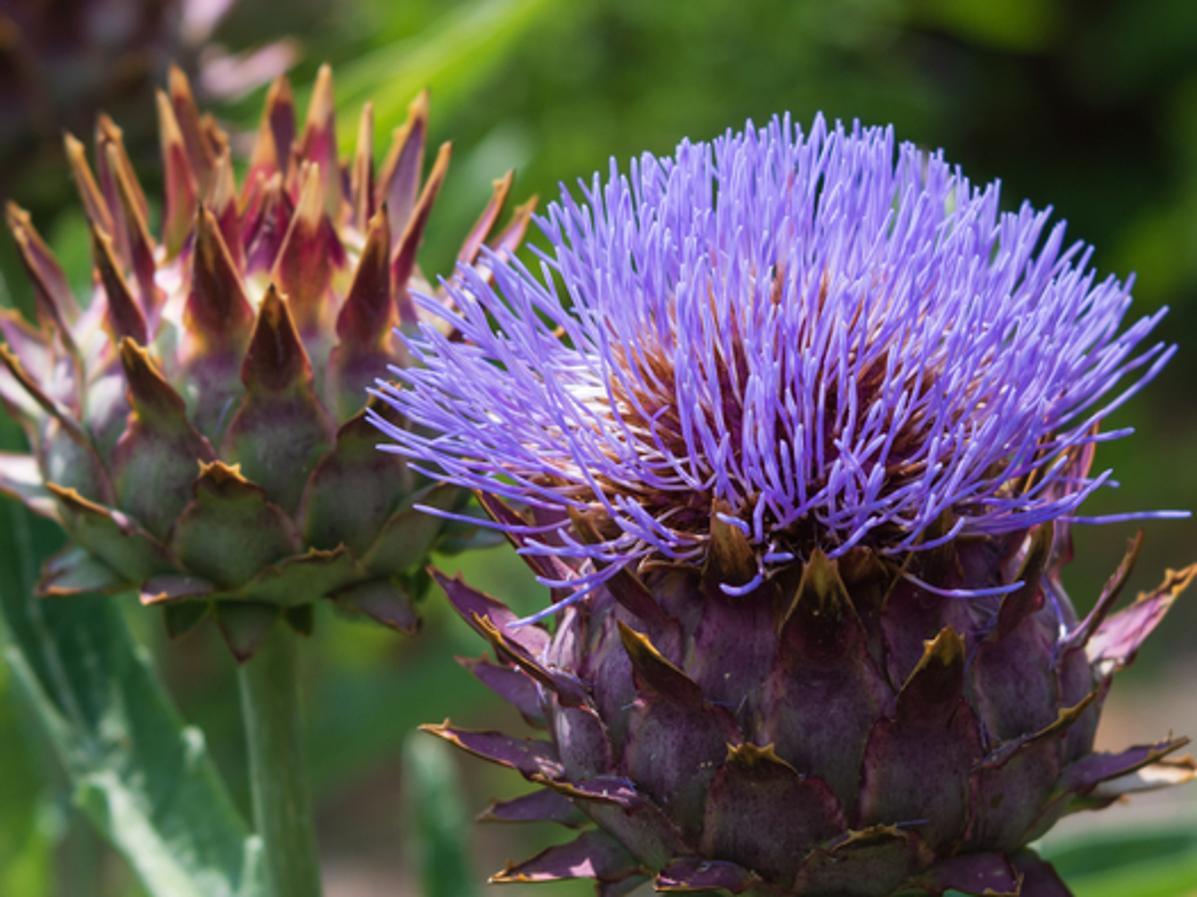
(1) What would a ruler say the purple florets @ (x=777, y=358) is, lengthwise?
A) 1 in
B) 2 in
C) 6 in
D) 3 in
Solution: D) 3 in
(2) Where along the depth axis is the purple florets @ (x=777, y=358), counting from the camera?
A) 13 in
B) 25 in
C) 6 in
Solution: A) 13 in
